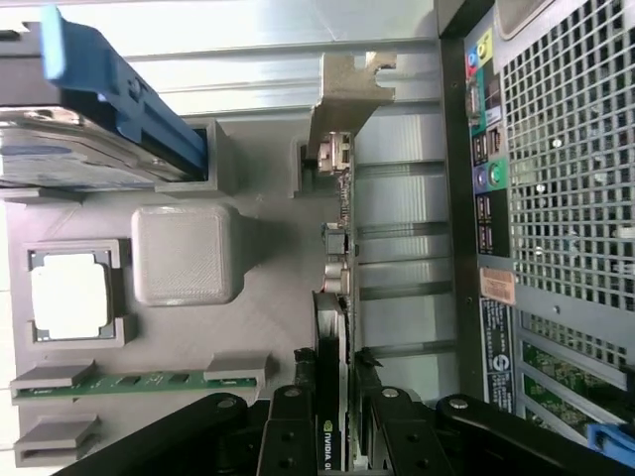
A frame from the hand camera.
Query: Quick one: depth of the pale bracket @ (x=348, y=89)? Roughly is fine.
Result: 11 cm
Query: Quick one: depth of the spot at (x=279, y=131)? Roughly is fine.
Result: 25 cm
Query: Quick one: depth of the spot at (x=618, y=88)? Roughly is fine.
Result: 13 cm
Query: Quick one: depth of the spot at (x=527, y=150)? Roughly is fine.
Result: 18 cm
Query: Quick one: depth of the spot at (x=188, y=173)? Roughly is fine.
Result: 19 cm
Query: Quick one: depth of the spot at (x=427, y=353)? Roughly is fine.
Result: 26 cm
